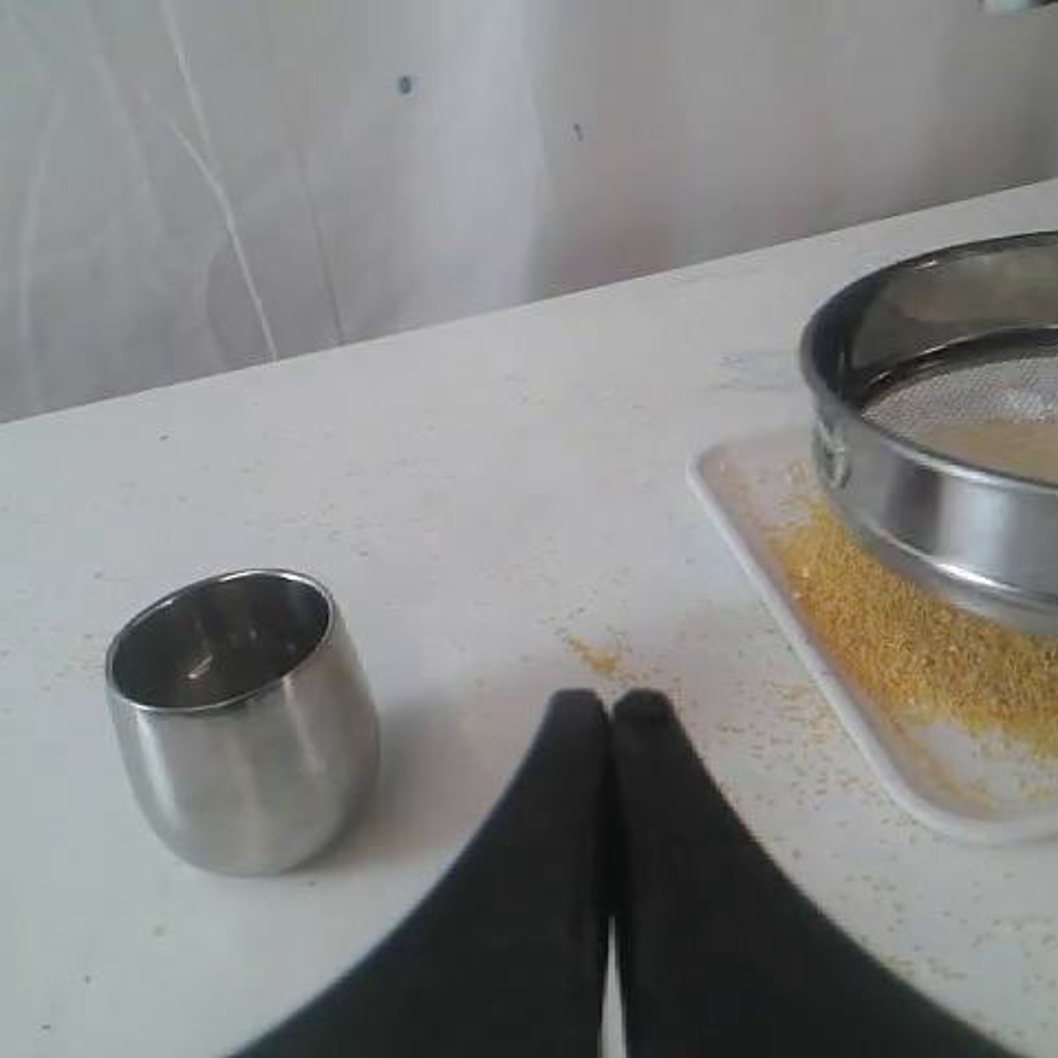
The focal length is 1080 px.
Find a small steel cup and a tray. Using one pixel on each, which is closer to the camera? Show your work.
Small steel cup: at (243, 719), depth ≈ 30.7 cm
Tray: at (776, 585), depth ≈ 44.1 cm
Compare the depths: 30.7 < 44.1
Closer: small steel cup
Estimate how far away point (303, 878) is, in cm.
34.2
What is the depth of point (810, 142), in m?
0.840
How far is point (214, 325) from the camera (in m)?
0.761
